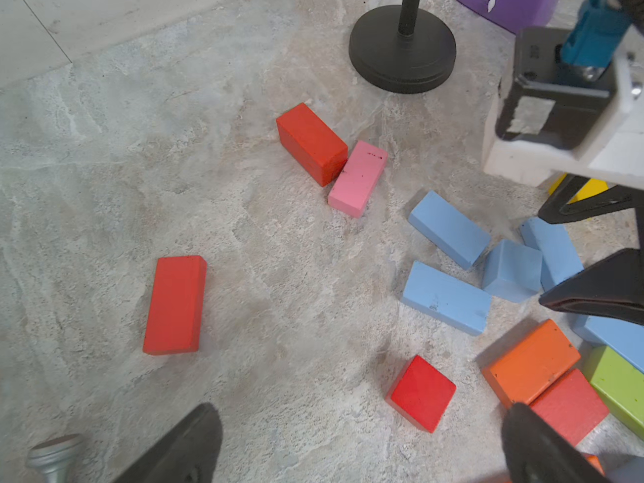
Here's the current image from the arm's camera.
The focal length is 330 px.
Operator: Quick one: depth of the blue block at (451, 231), in cm?
Robot: 24.7
Operator: teleop check: sideways distance from claw to the blue block at (451, 231), in cm?
Robot: 6.5 to the right
